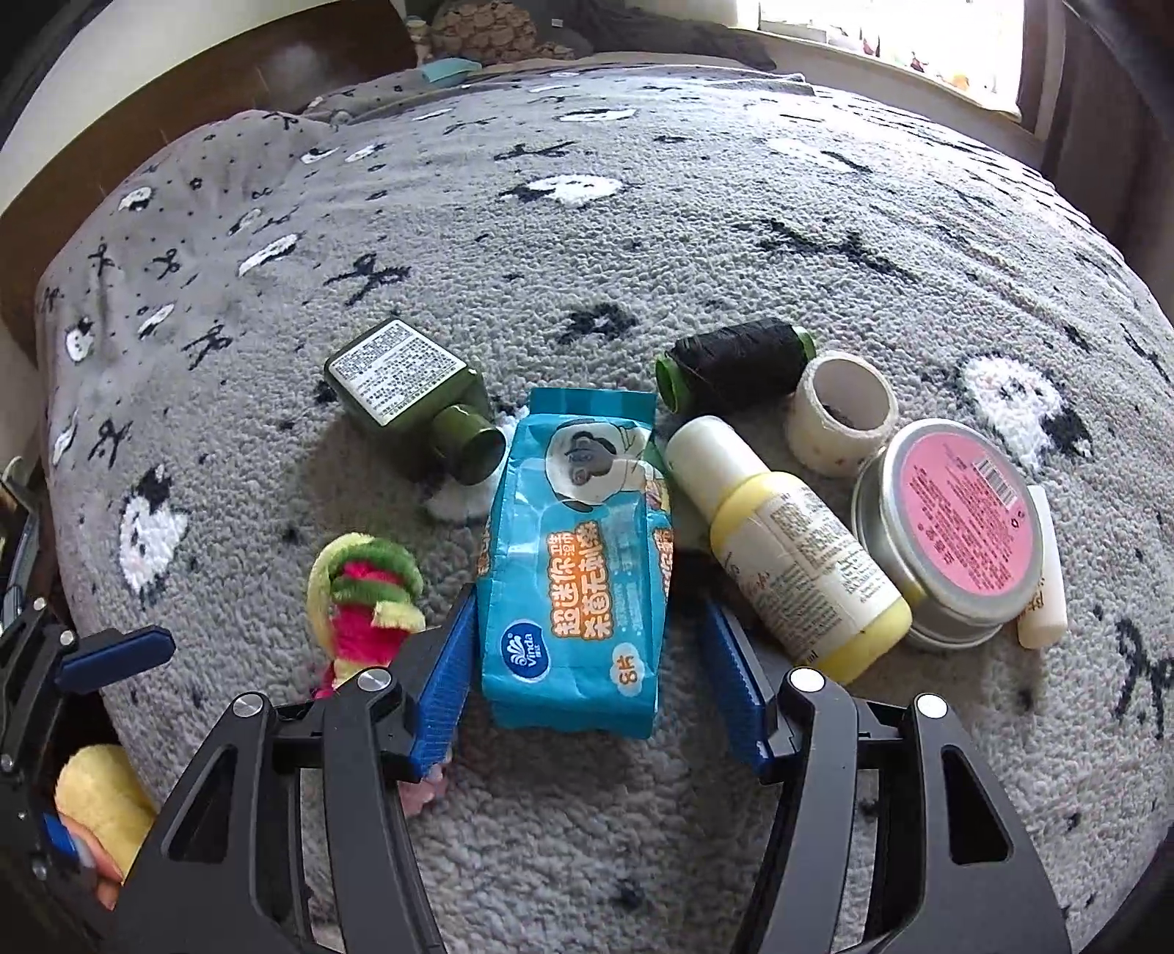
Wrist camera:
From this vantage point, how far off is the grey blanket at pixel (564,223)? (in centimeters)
Depth: 23.6 centimeters.
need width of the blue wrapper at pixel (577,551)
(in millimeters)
About 47 millimeters.
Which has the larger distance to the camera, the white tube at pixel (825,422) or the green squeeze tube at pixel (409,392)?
It's the green squeeze tube.
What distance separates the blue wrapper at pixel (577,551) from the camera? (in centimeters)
Depth: 10.9 centimeters.
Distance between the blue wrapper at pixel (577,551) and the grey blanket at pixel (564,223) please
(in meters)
roughly 0.212 meters
